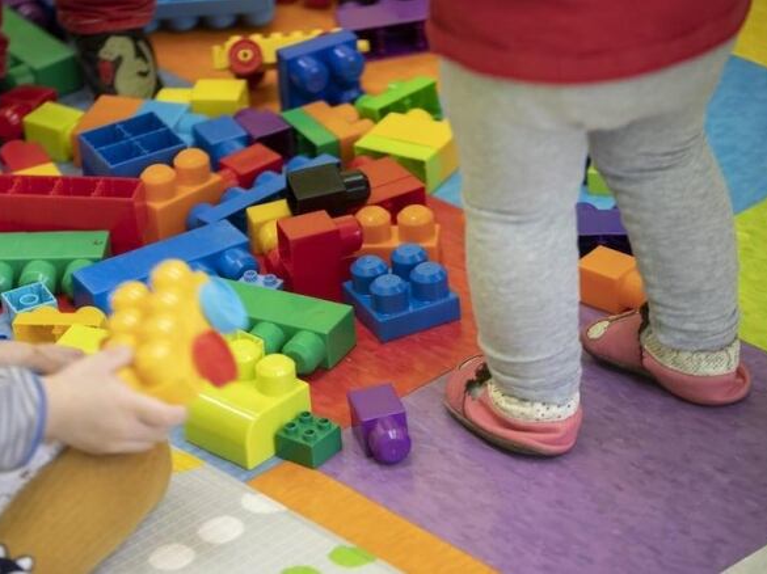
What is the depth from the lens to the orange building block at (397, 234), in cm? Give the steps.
Opposite edges: (361, 231), (440, 231)
True size across the view ~ 8.5 cm
Apparent size = 440 - 361 = 79 px
Focal length ~ 1340 px
Distance = focal length * true size / apparent size = 1340 * 8.5 / 79 = 144.2 cm
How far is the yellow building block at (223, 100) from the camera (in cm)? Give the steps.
Opposite edges: (191, 97), (249, 97)
True size across the view ~ 7.8 cm
Apparent size = 249 - 191 = 58 px
Distance = focal length * true size / apparent size = 1340 * 7.8 / 58 = 180.2 cm
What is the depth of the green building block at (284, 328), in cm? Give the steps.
Opposite edges: (229, 283), (353, 310)
True size across the view ~ 12.6 cm
Apparent size = sqrt((353 - 229)**2 + (310 - 283)**2) = 127 px
Distance = focal length * true size / apparent size = 1340 * 12.6 / 127 = 132.9 cm
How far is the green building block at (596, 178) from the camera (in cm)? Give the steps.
Opposite edges: (590, 165), (609, 196)
True size across the view ~ 4.2 cm
Apparent size = sqrt((609 - 590)**2 + (196 - 165)**2) = 36 px
Distance = focal length * true size / apparent size = 1340 * 4.2 / 36 = 156.3 cm
